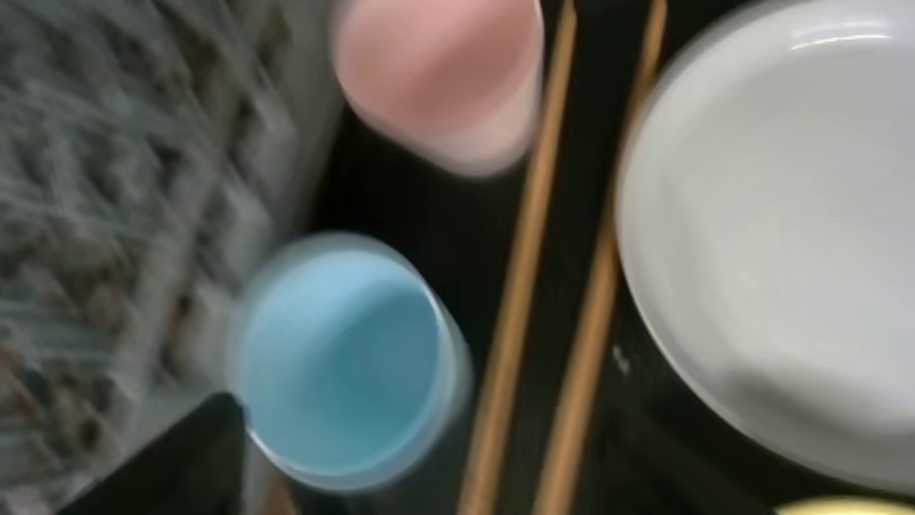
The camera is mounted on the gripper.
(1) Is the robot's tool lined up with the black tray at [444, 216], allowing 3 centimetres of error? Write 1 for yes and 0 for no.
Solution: 0
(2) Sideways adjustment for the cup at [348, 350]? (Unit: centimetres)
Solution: 2.6 centimetres to the left
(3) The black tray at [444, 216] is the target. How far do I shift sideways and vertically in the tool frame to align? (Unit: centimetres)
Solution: 1.3 centimetres to the right; 6.5 centimetres down
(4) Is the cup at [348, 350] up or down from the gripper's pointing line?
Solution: down
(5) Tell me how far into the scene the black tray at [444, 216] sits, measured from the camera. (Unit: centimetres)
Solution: 30.4 centimetres
